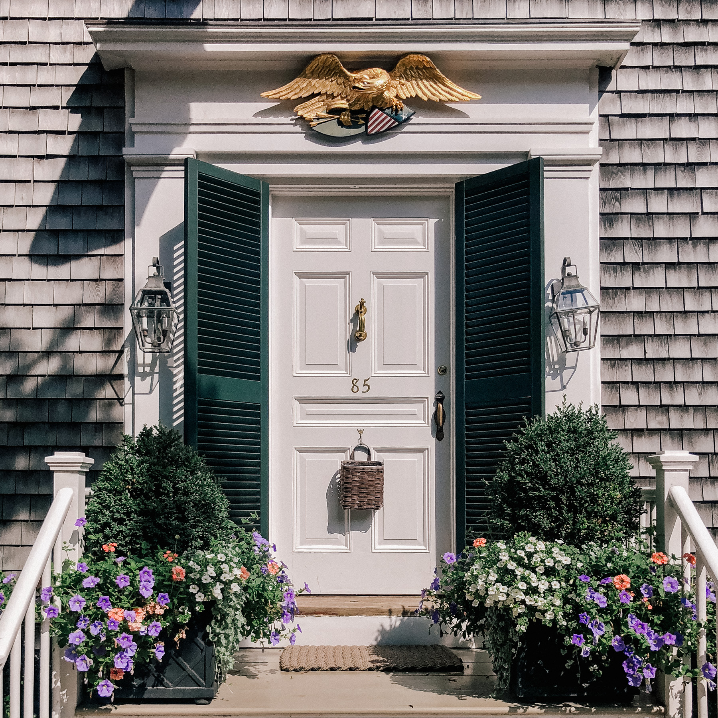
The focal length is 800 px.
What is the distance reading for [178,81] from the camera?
4.04m

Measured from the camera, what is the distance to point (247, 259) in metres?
3.95

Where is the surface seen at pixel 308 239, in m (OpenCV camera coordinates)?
(-0.27, -0.63, 4.18)

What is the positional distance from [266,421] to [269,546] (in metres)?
0.76

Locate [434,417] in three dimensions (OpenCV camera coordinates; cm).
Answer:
(39, 30, 409)

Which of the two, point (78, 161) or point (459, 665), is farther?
point (78, 161)

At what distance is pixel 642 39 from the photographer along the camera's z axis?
411 centimetres

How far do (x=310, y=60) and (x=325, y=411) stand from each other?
1766 millimetres

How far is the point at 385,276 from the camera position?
416 cm

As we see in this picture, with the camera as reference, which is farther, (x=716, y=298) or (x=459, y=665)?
(x=716, y=298)

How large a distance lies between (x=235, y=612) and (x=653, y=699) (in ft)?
5.32

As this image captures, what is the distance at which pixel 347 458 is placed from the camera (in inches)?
162

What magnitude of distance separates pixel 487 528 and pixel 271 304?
5.12 feet

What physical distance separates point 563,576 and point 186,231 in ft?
7.23

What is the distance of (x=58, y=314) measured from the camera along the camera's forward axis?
13.1 ft

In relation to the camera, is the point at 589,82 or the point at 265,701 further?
the point at 589,82

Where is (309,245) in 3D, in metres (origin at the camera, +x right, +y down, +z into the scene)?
(-0.26, -0.59, 4.17)

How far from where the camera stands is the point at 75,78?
4.10m

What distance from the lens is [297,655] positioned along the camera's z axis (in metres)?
3.46

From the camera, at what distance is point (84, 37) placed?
411cm

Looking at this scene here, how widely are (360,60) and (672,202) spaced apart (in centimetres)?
173
